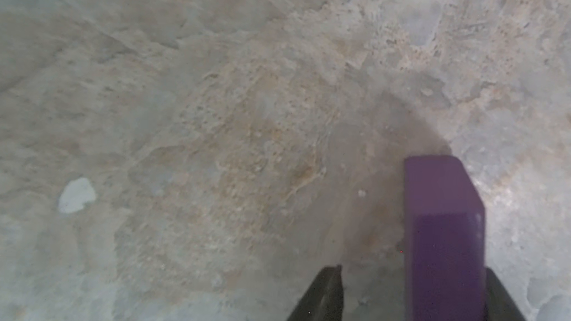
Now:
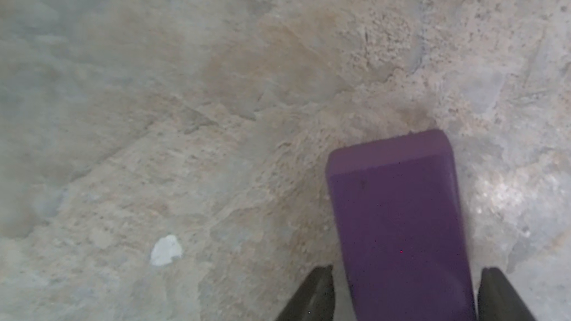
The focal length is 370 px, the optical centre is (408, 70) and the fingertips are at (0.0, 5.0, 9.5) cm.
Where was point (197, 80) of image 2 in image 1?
[112, 3]
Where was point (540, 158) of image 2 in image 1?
[482, 93]
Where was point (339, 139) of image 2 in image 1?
[271, 71]
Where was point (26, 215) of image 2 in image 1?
out of view
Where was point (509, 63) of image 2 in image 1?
out of view
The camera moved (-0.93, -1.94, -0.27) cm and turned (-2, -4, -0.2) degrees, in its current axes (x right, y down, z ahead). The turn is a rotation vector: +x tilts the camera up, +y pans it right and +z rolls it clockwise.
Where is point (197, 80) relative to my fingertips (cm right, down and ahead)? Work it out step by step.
Match in image 1: (112, 3)
Lens distortion: small
With the camera's turn undone = (112, 3) rotated by (2, 4, 0.2) degrees = (151, -8)
Parallax in y = -8 - 80 = -88 px
Pixels from centre = -8 - 70 = -78 px
Depth = (focal length · move down - pixels from centre · move ahead) / parallax = (370 · (-1.94) - (-78) · (-0.27)) / (-88) = (-717.8 - 21.06) / (-88) = -738.86 / (-88) = 8.4 cm
Right of the camera = (x - centre x) · depth / focal length = (197 - 408) · 8.4 / 370 = -4.8 cm
Down from the camera = (y - centre y) · depth / focal length = (80 - 70) · 8.4 / 370 = 0.2 cm
From the fingertips = (right, down, depth) - fingertips = (-4.8, 0.2, 8.4) - (0.0, 5.0, 9.5) = (-4.8, -4.8, -1.1) cm
If I closed now, would that point be between the fingertips? no
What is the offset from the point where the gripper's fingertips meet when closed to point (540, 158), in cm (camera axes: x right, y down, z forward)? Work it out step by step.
Match in image 1: (482, 93)
Lens distortion: small
With the camera's turn undone = (482, 93) rotated by (2, 4, 0.2) degrees = (509, 81)
Parallax in y = 81 - 158 = -77 px
Pixels from centre = 81 - 70 = 11 px
Depth = (focal length · move down - pixels from centre · move ahead) / parallax = (370 · (-1.94) - 11 · (-0.27)) / (-77) = (-717.8 - (-2.97)) / (-77) = -714.83 / (-77) = 9.3 cm
Right of the camera = (x - centre x) · depth / focal length = (540 - 408) · 9.3 / 370 = 3.3 cm
Down from the camera = (y - centre y) · depth / focal length = (158 - 70) · 9.3 / 370 = 2.2 cm
From the fingertips = (right, down, depth) - fingertips = (3.3, 2.2, 9.3) - (0.0, 5.0, 9.5) = (3.3, -2.8, -0.2) cm
If I closed now, would that point be between the fingertips? no
